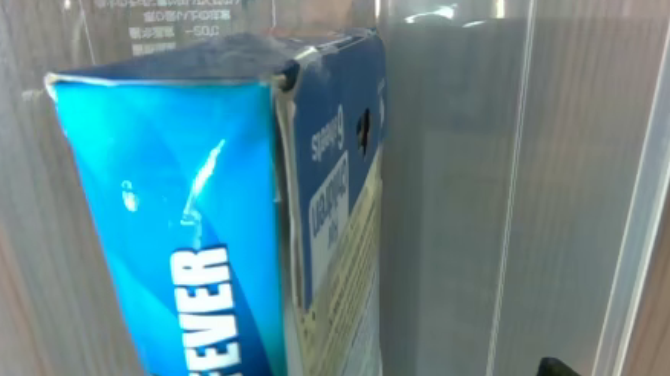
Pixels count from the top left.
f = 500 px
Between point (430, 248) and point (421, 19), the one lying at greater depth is point (430, 248).
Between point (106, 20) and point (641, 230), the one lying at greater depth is point (641, 230).
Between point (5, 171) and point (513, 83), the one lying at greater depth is point (513, 83).
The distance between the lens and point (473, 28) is 181 millimetres.
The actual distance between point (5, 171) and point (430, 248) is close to 146 millimetres.
